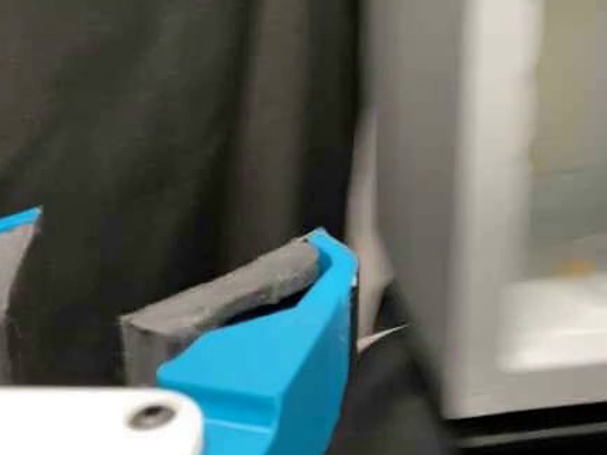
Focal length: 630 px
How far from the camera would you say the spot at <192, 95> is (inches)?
22 inches
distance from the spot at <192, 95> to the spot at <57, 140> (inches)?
5 inches
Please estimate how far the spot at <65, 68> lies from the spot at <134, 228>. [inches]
6 inches
